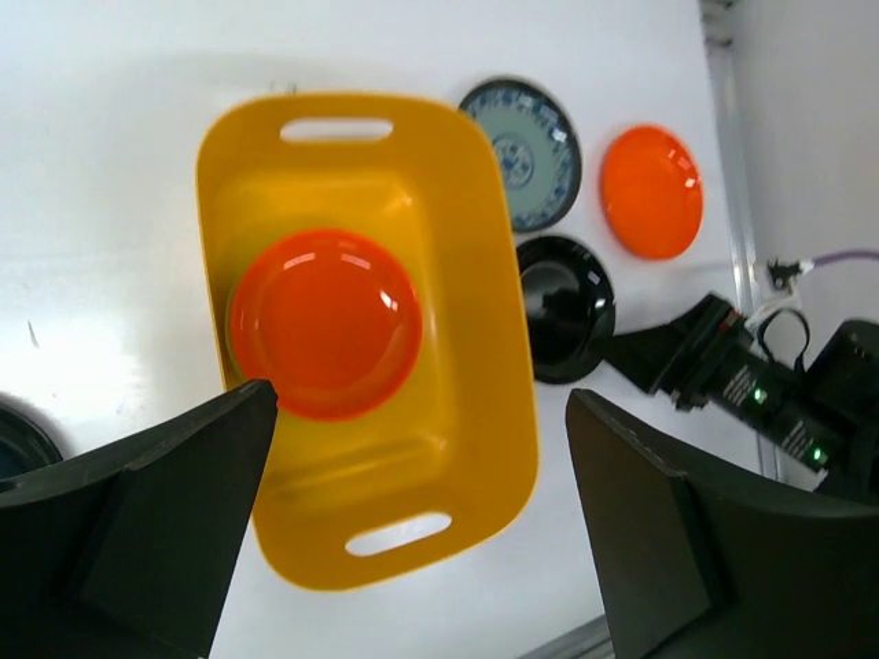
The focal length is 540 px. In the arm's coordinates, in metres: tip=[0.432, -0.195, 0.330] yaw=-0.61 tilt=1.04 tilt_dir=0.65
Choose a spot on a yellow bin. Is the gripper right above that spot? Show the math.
Yellow bin: at (449, 446)
Going straight down, the gripper lands at: (257, 382)
Offset right in the picture: about 0.169 m
Offset up in the picture: about -0.058 m
Picture right, in the arm's axes = (cos(yaw), sin(yaw)) = (cos(-0.61), sin(-0.61)) = (0.820, -0.573)
Picture up, in the arm's axes = (-sin(yaw), cos(yaw)) = (0.573, 0.820)
Move = offset right * picture right + offset up * picture up = 0.169 * (0.820, -0.573) + (-0.058) * (0.573, 0.820) = (0.105, -0.144) m
Target = tip + move = (0.432, -0.195) + (0.105, -0.144) = (0.537, -0.339) m
Length of the move = sqrt(0.105^2 + (-0.144)^2) = 0.178 m
Lined up (within 0.02 m)? 0.178 >= 0.02, so no
